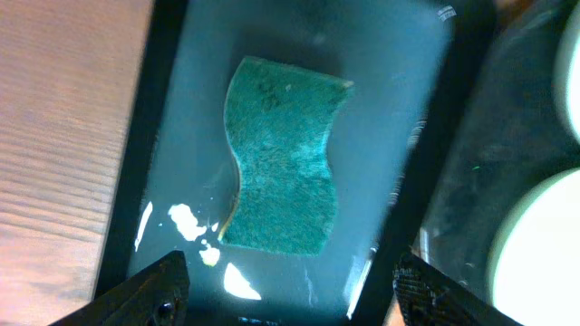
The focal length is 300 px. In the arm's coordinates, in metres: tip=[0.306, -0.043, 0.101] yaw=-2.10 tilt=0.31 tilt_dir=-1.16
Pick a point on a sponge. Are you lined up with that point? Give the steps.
Sponge: at (283, 154)
Where the gripper would land: (262, 187)
Offset right in the picture ≈ 0.012 m
Offset up in the picture ≈ 0.021 m
Picture right, in the arm's axes = (cos(yaw), sin(yaw)) = (cos(-2.10), sin(-2.10)) = (-0.505, -0.863)
Picture up, in the arm's axes = (-sin(yaw), cos(yaw)) = (0.863, -0.505)
Move = offset right × picture right + offset up × picture up = 0.012 × (-0.505, -0.863) + 0.021 × (0.863, -0.505) = (0.012, -0.021) m
New position = tip + move = (0.306, -0.043) + (0.012, -0.021) = (0.318, -0.064) m
Length of the move = √(0.012² + (-0.021)²) = 0.024 m
Lined up (within 0.02 m)? 0.024 ≥ 0.02, so no
